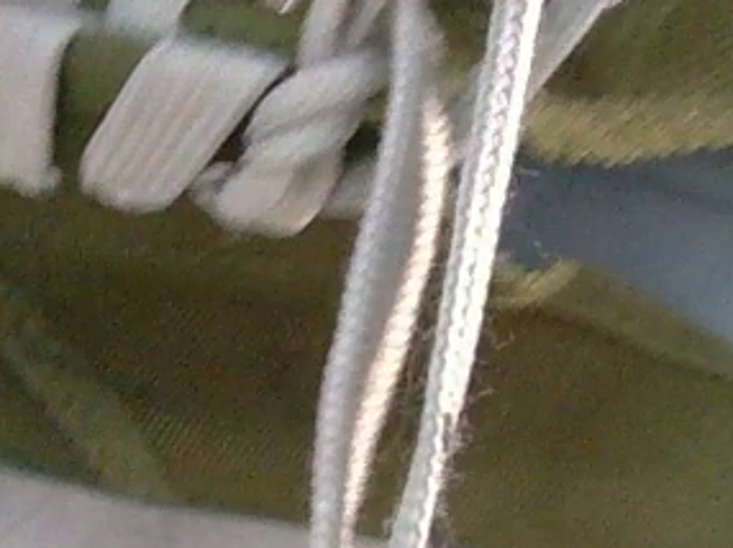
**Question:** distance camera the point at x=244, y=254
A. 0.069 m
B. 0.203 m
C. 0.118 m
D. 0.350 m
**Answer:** C. 0.118 m

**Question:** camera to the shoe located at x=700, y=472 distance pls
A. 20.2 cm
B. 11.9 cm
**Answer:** B. 11.9 cm

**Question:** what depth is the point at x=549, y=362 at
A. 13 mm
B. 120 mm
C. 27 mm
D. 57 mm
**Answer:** B. 120 mm

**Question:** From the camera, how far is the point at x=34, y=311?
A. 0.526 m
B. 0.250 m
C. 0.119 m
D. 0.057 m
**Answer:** C. 0.119 m

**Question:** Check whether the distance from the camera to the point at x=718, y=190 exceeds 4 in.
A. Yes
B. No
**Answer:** A. Yes

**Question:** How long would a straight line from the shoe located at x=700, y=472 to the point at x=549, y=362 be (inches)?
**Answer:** 0.9 in

